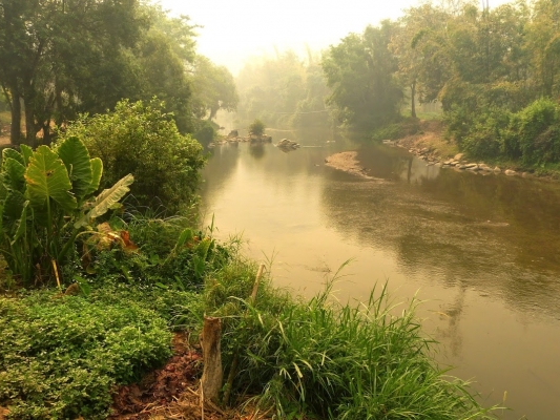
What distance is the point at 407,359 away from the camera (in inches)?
155

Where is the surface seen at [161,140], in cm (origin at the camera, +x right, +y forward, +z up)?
(-206, 801, 121)

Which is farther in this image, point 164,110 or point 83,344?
point 164,110

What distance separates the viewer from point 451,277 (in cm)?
809

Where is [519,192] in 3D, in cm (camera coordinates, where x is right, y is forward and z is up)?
(808, 1555, 59)

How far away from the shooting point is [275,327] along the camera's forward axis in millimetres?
3779

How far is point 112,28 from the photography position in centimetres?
1602

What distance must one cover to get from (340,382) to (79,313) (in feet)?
7.45

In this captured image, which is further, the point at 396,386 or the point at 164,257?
the point at 164,257

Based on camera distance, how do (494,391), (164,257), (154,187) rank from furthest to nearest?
1. (154,187)
2. (164,257)
3. (494,391)

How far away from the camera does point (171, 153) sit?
27.0ft

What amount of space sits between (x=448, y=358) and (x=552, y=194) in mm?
11923

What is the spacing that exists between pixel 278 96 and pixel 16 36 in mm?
55326

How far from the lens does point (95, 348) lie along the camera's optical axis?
11.3 ft

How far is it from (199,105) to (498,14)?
19398mm

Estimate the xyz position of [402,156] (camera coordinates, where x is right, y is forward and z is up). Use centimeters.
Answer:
(667, 2501, 288)

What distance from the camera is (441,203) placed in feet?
45.8

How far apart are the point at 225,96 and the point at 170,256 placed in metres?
41.0

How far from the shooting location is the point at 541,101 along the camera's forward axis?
18.7 metres

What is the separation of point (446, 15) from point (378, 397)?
120 ft

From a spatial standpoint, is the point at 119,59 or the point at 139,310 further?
the point at 119,59

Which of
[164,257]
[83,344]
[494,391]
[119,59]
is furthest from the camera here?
[119,59]

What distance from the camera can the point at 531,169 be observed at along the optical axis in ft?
60.5
